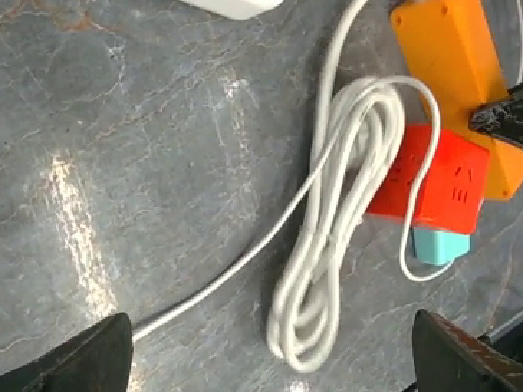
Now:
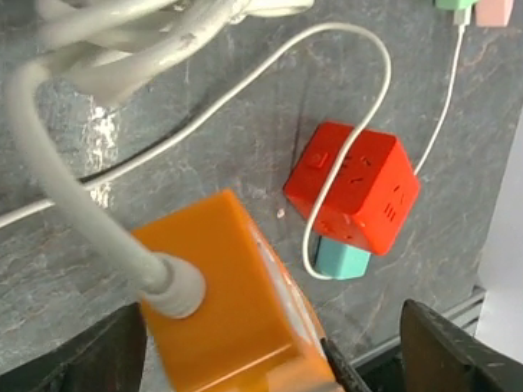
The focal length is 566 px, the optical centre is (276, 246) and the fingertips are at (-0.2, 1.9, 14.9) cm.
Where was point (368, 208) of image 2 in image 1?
[430, 203]
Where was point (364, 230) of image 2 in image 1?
[435, 222]
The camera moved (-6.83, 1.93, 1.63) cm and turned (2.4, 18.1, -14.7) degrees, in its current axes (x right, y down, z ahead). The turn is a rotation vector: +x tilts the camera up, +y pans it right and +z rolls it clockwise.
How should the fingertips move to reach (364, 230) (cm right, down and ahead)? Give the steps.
In image 1: (435, 222)
Lens distortion: small
Without the rotation = (435, 222) rotated by (-2.4, -18.1, 14.7) degrees = (252, 263)
Parallax in x = 252 - 364 = -112 px
Pixels from centre = 252 - 276 = -24 px
Depth = (focal length · move right - pixels from centre · move ahead) / parallax = (566 · (-6.83) - (-24) · 1.63) / (-112) = (-3865.78 - (-39.12)) / (-112) = -3826.66 / (-112) = 34.2 cm
Right of the camera = (x - centre x) · depth / focal length = (364 - 276) · 34.2 / 566 = 5.3 cm
Down from the camera = (y - centre y) · depth / focal length = (230 - 246) · 34.2 / 566 = -1.0 cm
From the fingertips = (right, down, depth) - fingertips = (5.3, -1.0, 34.2) - (-0.2, 1.9, 14.9) = (5.5, -2.9, 19.3) cm
Is that point where the fingertips would close? no
